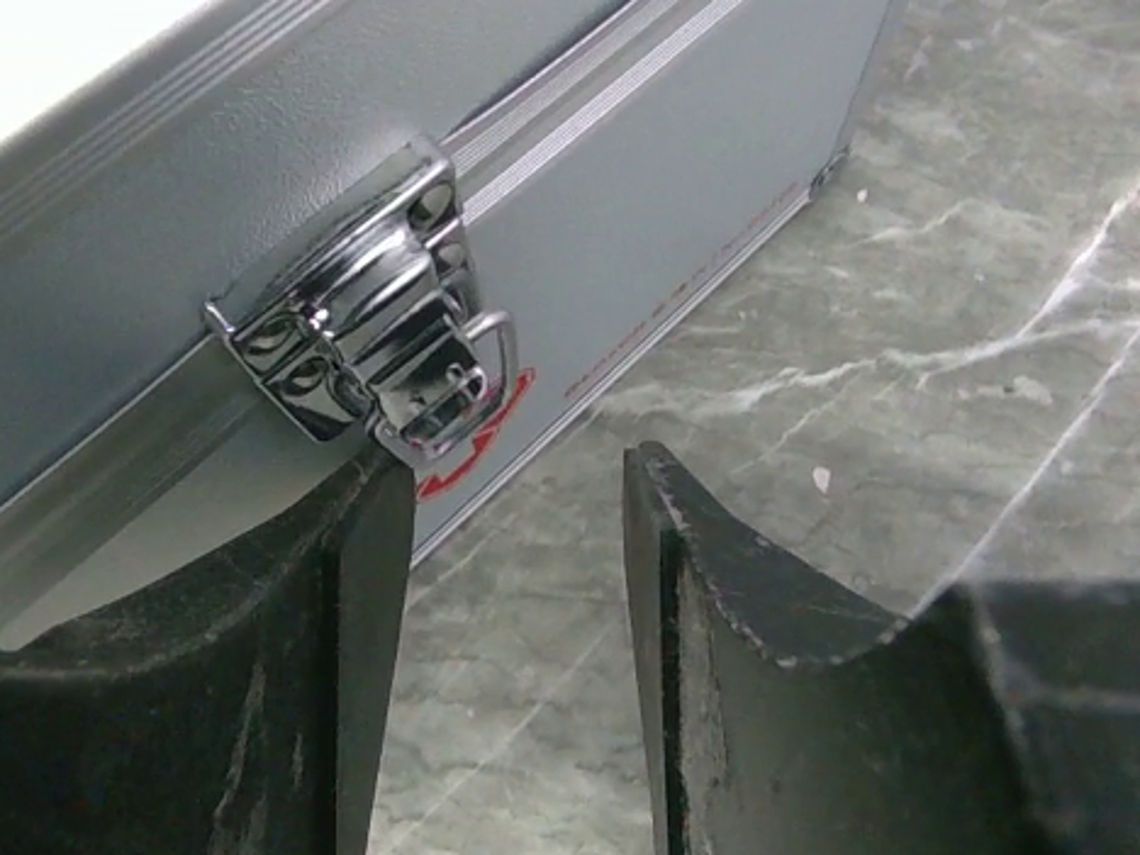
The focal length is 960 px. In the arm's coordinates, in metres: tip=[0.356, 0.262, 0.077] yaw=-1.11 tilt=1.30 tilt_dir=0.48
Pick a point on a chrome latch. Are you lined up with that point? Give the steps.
Chrome latch: at (376, 337)
Where the gripper would land, going straight down: (561, 544)
Offset right in the image ~ -0.013 m
Offset up in the image ~ -0.004 m
Image right, in the arm's axes = (cos(yaw), sin(yaw)) = (cos(-1.11), sin(-1.11)) = (0.445, -0.896)
Image up, in the arm's axes = (-sin(yaw), cos(yaw)) = (0.896, 0.445)
Move = offset right * image right + offset up * image up = -0.013 * (0.445, -0.896) + (-0.004) * (0.896, 0.445) = (-0.009, 0.010) m
Goal = tip + move = (0.356, 0.262) + (-0.009, 0.010) = (0.347, 0.272) m
Length of the move = sqrt((-0.009)**2 + 0.010**2) = 0.013 m
Lined up (within 0.02 m)? 0.013 < 0.02, so yes
